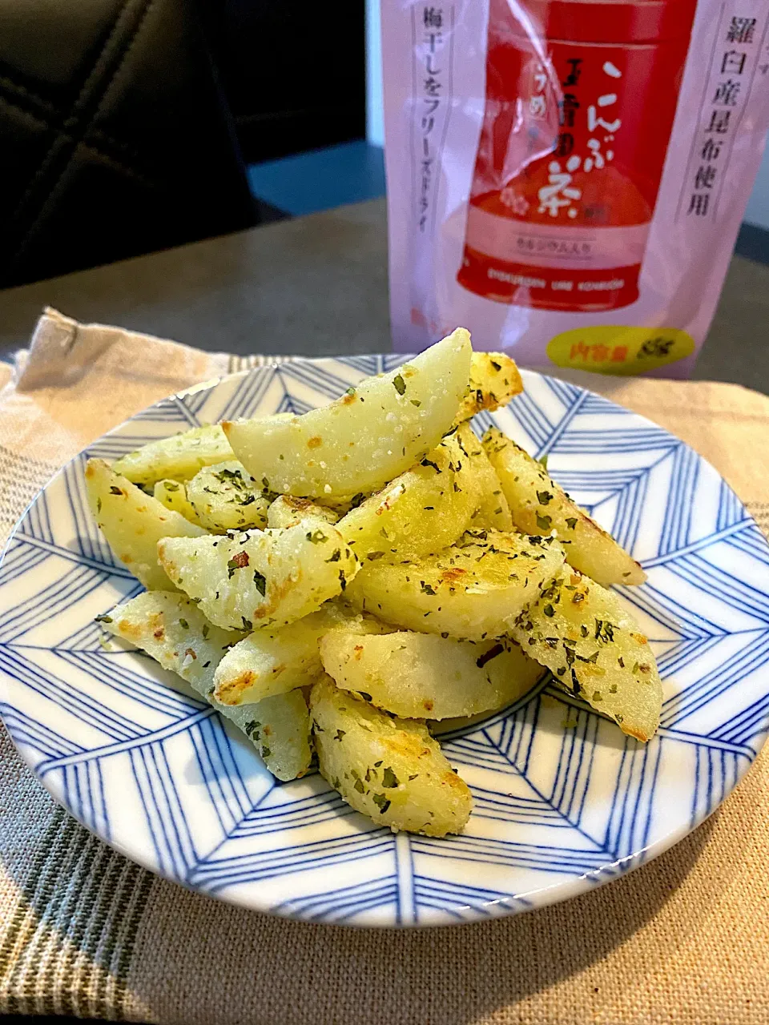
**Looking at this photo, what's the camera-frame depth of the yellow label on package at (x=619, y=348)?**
16.3 inches

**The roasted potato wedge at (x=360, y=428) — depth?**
11.0 inches

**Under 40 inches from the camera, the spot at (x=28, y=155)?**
yes

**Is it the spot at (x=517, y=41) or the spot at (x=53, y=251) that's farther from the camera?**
the spot at (x=53, y=251)

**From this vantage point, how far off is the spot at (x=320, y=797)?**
10.4 inches

